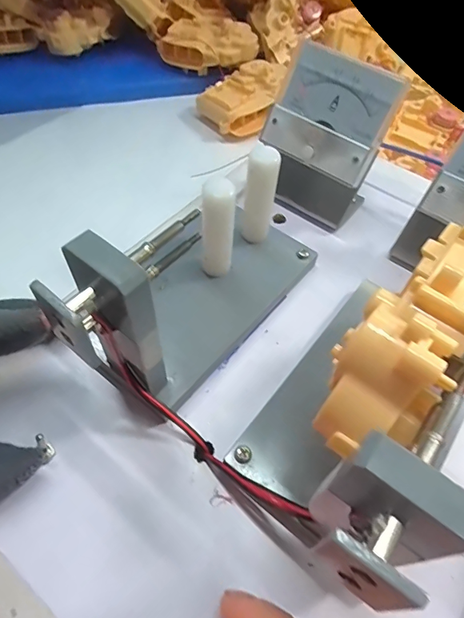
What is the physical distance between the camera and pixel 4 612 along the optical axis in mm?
138

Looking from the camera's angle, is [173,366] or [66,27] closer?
[173,366]

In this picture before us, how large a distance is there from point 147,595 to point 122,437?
57 mm

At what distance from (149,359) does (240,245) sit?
3.86 inches

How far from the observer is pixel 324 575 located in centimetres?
15.0

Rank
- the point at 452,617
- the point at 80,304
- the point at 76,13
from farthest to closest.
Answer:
the point at 76,13 → the point at 452,617 → the point at 80,304

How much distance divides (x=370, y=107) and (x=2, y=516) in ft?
0.813

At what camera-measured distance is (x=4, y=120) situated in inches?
15.64

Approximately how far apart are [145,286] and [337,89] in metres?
0.170

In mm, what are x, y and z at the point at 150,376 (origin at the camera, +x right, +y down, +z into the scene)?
(-33, 27, 169)

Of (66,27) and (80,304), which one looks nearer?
(80,304)

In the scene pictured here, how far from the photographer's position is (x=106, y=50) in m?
0.471

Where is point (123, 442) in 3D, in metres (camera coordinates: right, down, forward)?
(-0.045, 0.056, 0.174)

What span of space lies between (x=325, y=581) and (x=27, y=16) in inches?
21.83

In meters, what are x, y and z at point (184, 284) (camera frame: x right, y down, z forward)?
(-0.024, -0.012, 0.211)

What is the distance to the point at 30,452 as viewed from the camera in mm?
153

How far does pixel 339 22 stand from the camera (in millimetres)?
418

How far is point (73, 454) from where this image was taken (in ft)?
0.560

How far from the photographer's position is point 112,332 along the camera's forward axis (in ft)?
0.459

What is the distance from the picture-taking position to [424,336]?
113mm

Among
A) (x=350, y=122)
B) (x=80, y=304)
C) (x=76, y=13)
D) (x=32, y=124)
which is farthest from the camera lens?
(x=76, y=13)

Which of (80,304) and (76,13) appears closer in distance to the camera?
(80,304)

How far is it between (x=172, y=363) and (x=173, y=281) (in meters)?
0.047
